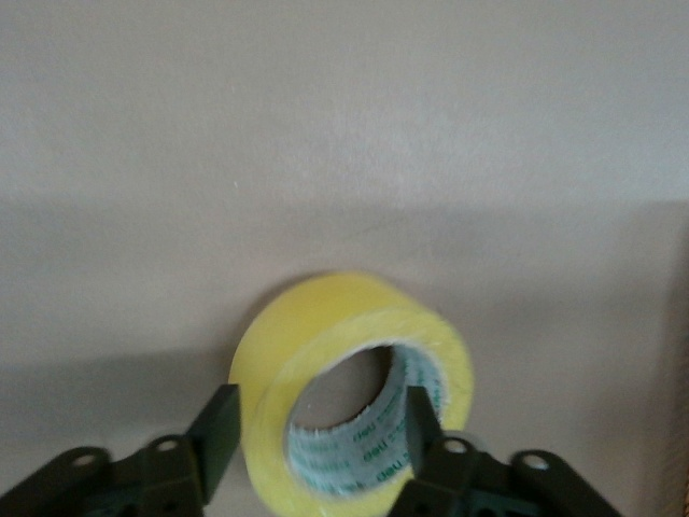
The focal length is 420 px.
> Find the distance between the point at (95, 217) and the camera. Give it in centimetres. Just the number.
18.2
> what is distance of the point at (72, 419) to the camera
Give it in centimetres. Just the number.
19.1
> Not the pixel distance, the real one: how far is the roll at (324, 345) from the point at (560, 65), in centimetres? Just the number.
22.2
